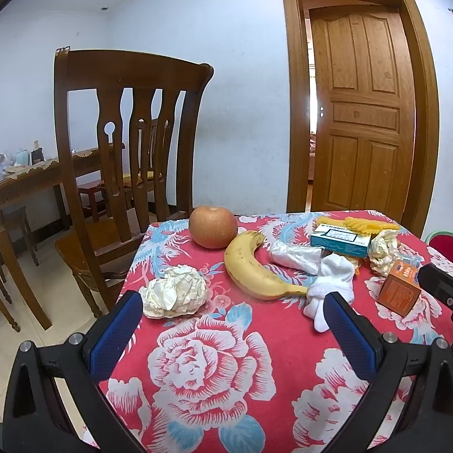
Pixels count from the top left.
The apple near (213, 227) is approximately 7.4 centimetres in width.
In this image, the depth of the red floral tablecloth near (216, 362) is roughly 16.0 centimetres.
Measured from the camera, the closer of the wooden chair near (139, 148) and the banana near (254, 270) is the banana.
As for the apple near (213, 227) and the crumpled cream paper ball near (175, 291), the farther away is the apple.
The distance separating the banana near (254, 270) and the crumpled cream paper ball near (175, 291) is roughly 9.1 centimetres.
